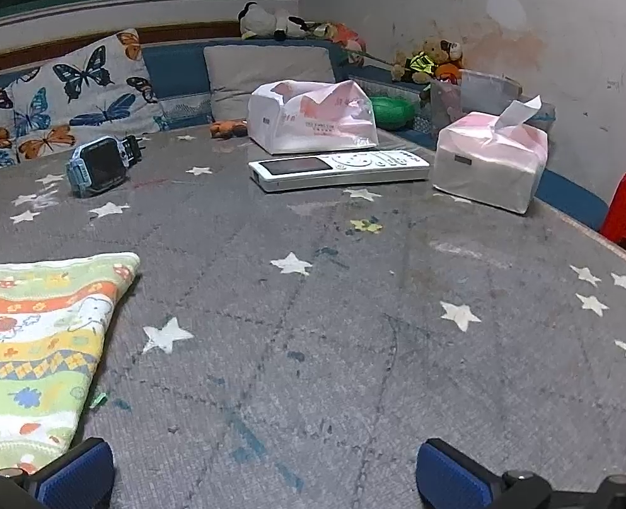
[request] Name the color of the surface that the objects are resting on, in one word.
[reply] Gray
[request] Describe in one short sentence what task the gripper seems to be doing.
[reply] The open gripper seems to be getting ready to pick up or tidy something on the cloth-covered surface.
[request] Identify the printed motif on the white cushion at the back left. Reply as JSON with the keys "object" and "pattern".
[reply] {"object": "cushion", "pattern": "butterflies"}
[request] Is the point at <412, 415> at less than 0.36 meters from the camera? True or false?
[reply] True
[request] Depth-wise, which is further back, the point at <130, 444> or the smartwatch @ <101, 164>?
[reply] I think the smartwatch @ <101, 164>.
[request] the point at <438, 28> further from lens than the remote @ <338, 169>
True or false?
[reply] True
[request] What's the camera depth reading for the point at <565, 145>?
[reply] Somewhere near 1.561 meters.
